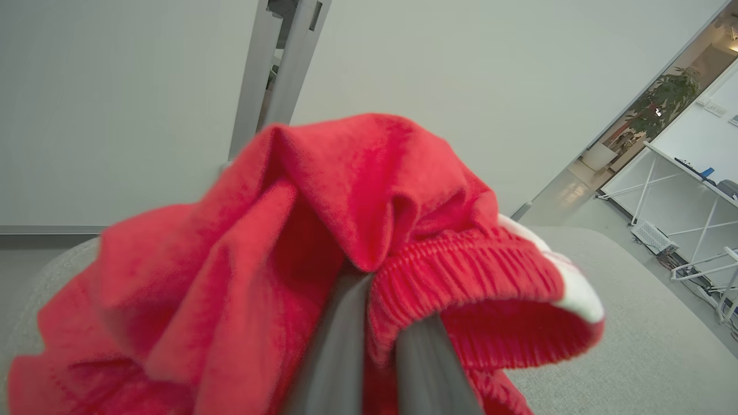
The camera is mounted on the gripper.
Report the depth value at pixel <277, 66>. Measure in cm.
Around 40cm.

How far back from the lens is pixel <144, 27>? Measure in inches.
Its depth is about 12in.

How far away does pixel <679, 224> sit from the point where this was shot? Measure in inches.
Close to 89in.

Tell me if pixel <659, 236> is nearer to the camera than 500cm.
Yes.

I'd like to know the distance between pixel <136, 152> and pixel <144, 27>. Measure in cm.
About 17cm.

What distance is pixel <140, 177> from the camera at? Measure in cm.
Depth: 42cm.

